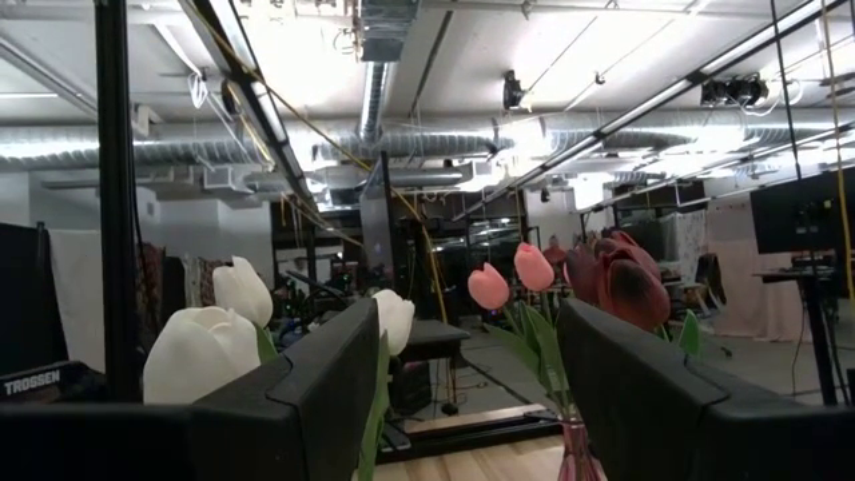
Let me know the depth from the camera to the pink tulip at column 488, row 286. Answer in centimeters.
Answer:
44.7cm or so.
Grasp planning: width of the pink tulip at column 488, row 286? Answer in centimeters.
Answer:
Somewhere near 4.5cm.
